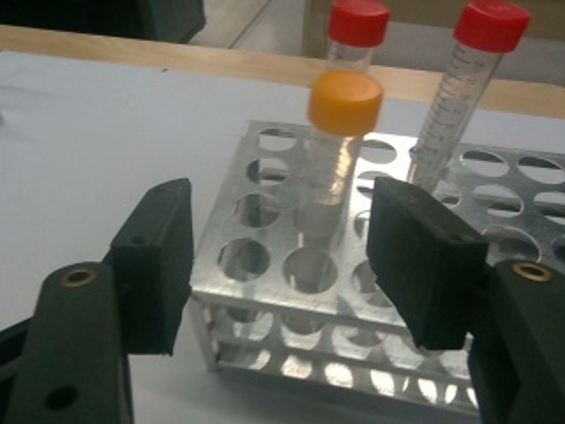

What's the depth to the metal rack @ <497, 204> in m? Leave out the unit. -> 0.161
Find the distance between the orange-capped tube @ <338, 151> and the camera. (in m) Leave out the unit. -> 0.118
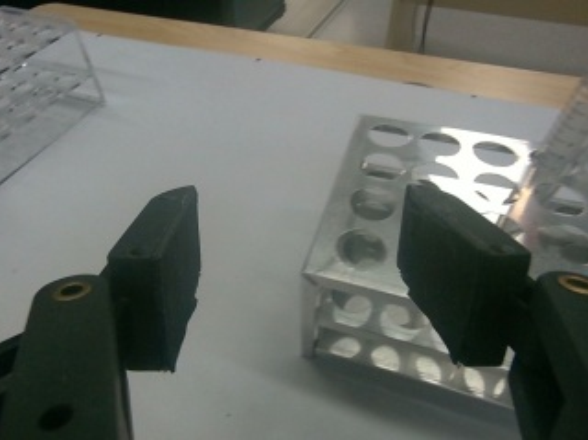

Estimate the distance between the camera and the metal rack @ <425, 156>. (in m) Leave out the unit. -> 0.181
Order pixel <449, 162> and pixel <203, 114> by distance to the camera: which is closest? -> pixel <449, 162>
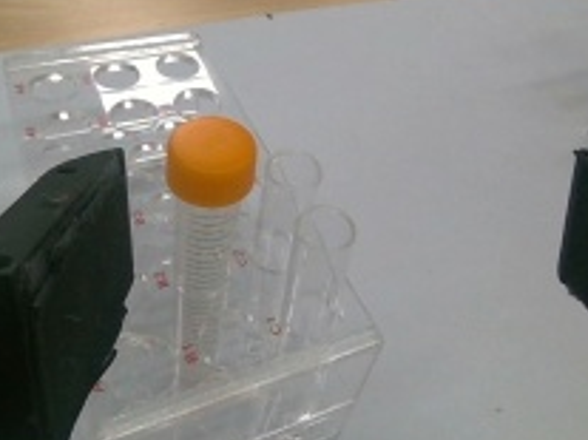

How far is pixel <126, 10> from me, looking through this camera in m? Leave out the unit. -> 0.427
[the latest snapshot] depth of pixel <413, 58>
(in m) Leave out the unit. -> 0.398
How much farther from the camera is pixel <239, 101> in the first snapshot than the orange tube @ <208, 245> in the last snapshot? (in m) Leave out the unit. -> 0.182
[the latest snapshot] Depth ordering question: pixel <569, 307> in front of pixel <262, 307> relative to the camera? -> Nope
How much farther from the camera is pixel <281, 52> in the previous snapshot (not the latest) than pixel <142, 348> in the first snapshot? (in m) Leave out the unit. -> 0.370
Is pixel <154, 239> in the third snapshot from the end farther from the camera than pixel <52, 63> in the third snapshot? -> Nope
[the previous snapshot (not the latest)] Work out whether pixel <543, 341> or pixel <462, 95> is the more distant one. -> pixel <462, 95>
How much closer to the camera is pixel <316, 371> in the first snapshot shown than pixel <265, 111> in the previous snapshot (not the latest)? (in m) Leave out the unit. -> 0.164
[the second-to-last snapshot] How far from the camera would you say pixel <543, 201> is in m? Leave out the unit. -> 0.162
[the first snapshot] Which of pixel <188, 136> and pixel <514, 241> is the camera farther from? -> pixel <188, 136>
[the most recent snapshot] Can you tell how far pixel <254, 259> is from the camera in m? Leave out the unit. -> 0.185
